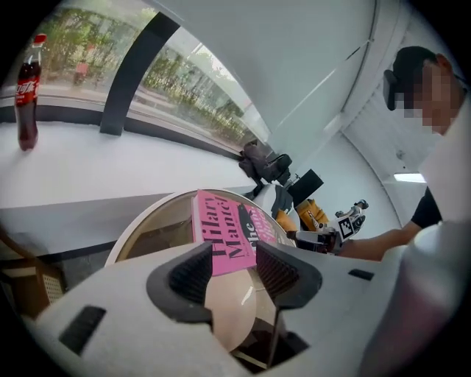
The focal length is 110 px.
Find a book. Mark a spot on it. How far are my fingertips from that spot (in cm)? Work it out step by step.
Where the fingertips would meet: at (243, 238), depth ~ 11.0 cm
Book: at (232, 232), depth ~ 21.1 cm
Ahead = object depth - fingertip depth = 21.1 - 11.0 = 10.1 cm
Right of the fingertips ~ -1.4 cm
Down from the fingertips ~ 3.5 cm
Total distance = sqrt(ahead**2 + right**2 + down**2) = sqrt(10.1**2 + (-1.4)**2 + 3.5**2) = 10.8 cm
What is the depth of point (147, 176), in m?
0.260
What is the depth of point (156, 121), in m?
0.357
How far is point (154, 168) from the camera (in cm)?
29.7
